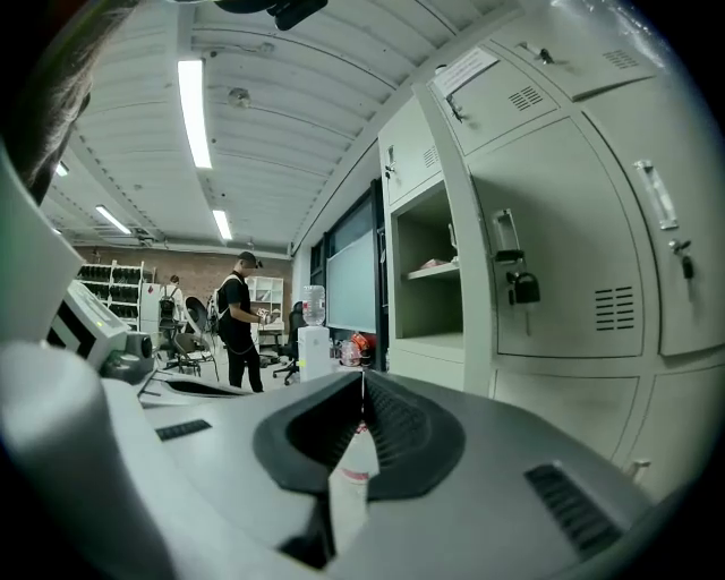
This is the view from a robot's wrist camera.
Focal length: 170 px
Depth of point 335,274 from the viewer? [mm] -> 2905
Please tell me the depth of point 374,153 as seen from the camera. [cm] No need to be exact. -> 153
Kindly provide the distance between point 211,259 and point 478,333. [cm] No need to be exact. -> 548
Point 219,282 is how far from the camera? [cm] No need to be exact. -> 372
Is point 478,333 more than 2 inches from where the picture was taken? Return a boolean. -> True
